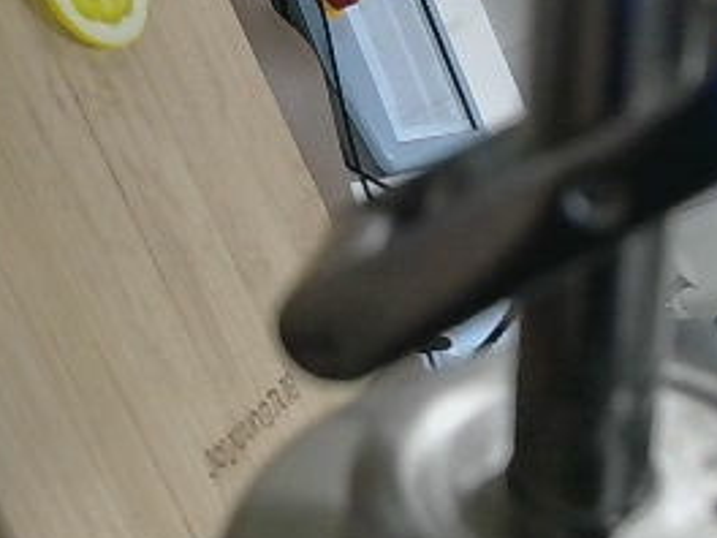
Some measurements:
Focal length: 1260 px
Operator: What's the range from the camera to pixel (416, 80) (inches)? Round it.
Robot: 36
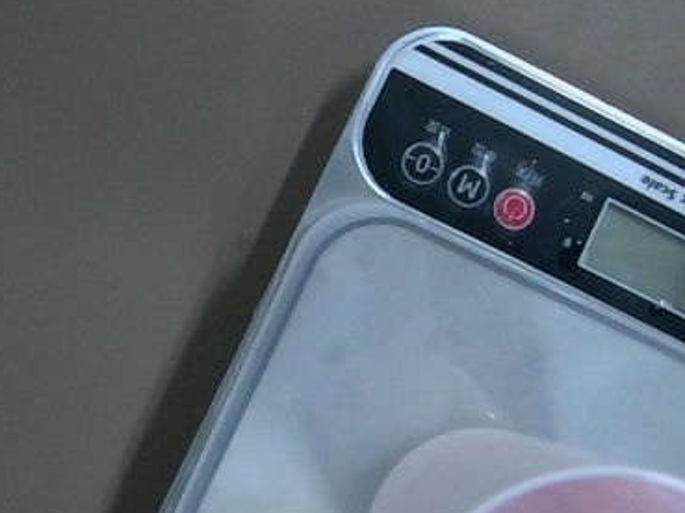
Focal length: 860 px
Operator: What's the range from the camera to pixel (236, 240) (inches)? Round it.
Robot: 10
